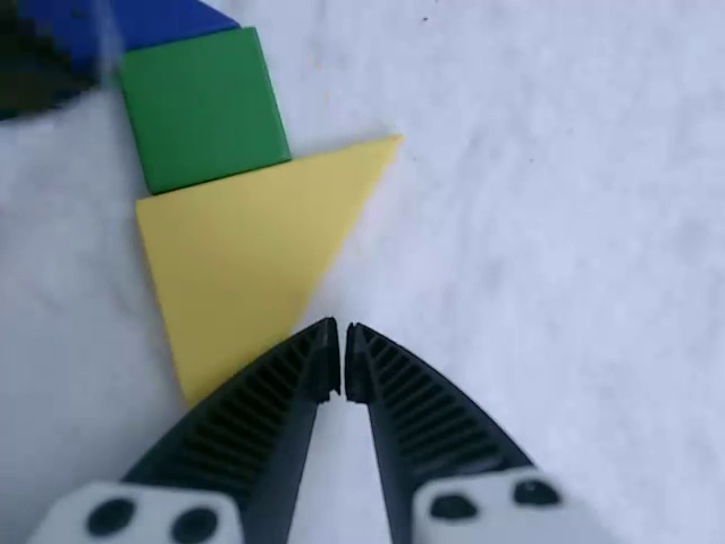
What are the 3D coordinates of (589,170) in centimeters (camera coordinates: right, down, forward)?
(6.4, -2.8, 14.3)

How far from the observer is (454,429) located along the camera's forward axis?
93mm

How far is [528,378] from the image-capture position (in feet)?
0.458

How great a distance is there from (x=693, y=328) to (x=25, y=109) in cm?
18.8

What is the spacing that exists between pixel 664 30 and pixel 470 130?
2.60 inches

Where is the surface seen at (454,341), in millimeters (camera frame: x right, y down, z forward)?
(25, 19, 139)

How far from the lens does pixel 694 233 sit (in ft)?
0.468

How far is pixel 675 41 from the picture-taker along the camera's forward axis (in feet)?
0.484

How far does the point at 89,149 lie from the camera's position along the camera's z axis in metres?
0.139

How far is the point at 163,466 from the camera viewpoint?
8.7 cm

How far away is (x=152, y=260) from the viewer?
0.441ft

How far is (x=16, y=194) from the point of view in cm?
13.7

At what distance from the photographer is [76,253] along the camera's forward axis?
0.136 m

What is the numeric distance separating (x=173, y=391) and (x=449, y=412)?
0.251ft

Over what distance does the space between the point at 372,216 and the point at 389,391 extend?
5.4 cm

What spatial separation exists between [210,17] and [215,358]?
0.091m

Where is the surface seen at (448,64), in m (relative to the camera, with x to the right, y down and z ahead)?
(0.024, -0.059, 0.145)

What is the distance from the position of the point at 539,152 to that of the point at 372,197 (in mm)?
49
